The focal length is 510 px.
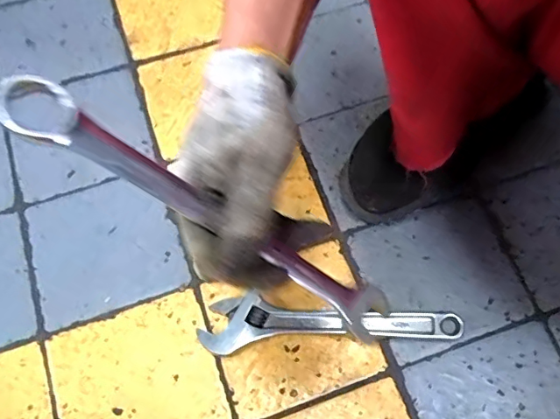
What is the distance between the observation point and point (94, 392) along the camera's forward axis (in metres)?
0.495

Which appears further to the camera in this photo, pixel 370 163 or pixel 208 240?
pixel 370 163

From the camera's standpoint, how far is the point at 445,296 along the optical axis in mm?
490

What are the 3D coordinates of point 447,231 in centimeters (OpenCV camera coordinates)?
(18.0, 2.3, 52.6)

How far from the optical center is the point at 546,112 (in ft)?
1.834

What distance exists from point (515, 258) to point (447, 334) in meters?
0.114

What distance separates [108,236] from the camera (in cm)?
57.9

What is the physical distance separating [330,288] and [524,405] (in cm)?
24.1

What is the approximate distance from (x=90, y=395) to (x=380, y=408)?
10.71 inches

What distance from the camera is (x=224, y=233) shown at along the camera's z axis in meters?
0.297

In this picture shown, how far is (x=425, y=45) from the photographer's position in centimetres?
33.2

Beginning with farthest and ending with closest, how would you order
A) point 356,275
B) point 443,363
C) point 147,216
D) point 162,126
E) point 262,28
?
point 162,126 → point 147,216 → point 356,275 → point 443,363 → point 262,28

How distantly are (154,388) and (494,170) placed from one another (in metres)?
0.418

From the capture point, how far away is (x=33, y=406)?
1.630 feet

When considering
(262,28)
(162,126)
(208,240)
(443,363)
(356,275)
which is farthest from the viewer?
(162,126)

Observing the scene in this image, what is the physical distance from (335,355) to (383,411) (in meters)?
0.070

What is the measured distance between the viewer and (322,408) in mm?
457

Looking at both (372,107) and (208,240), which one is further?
(372,107)

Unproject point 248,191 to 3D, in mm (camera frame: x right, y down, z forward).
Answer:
(-16, -9, 306)

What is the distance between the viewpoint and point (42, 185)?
61.9 cm

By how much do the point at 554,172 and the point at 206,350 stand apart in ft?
1.382

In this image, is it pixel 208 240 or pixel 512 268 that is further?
pixel 512 268

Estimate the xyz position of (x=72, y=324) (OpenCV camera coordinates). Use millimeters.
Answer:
(-200, 117, 532)
